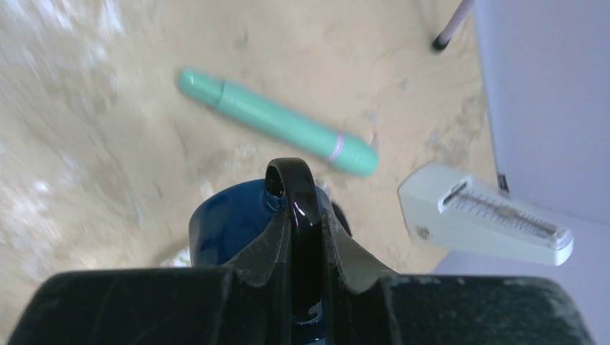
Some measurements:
Input: How far into the scene is pixel (107, 110), counting from the camera? Measure in mm.
Output: The z-distance from the camera to pixel (107, 110) is 259 millimeters.
Input: Could you figure out which of pixel (237, 247) and pixel (329, 55) is farther away?
Output: Depth comparison of pixel (237, 247) and pixel (329, 55): the farther is pixel (329, 55).
Input: I'm wondering how far pixel (511, 16) is from pixel (329, 55). Measure in mm.
Output: The real-world distance between pixel (329, 55) and pixel (511, 16) is approximately 325 millimeters.
Input: How do pixel (511, 16) and pixel (508, 224) compare, which is closer to the camera?
Output: Between pixel (511, 16) and pixel (508, 224), the one closer to the camera is pixel (508, 224).
Input: If I drew a straight line from pixel (237, 247) to pixel (94, 184), how long would it be? Measure in mm.
Output: Going straight from pixel (237, 247) to pixel (94, 184) covers 193 millimeters.
